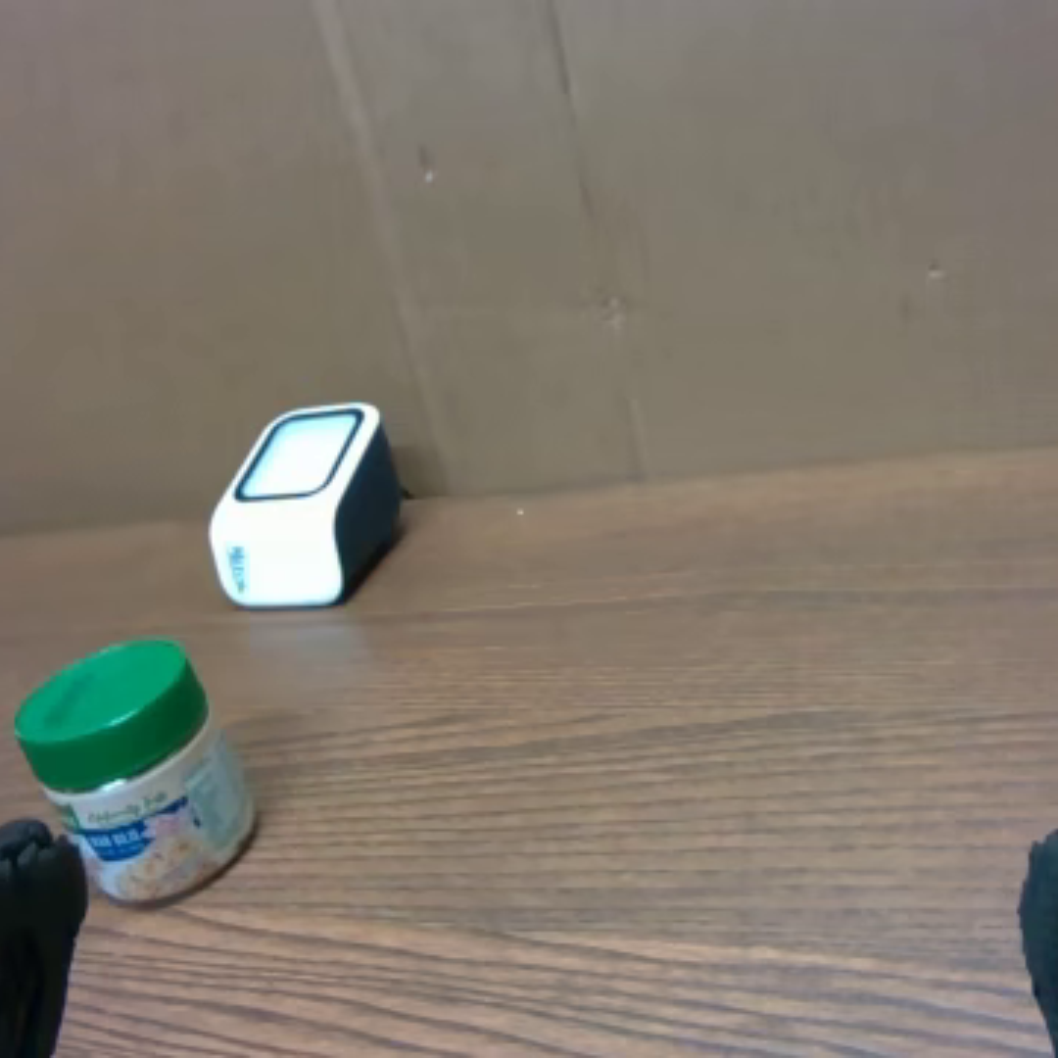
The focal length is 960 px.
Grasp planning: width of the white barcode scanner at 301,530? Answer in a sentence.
The span of the white barcode scanner at 301,530 from edge to edge is 117 mm.
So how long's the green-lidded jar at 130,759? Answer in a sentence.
Tip to tip, the green-lidded jar at 130,759 measures about 99 mm.
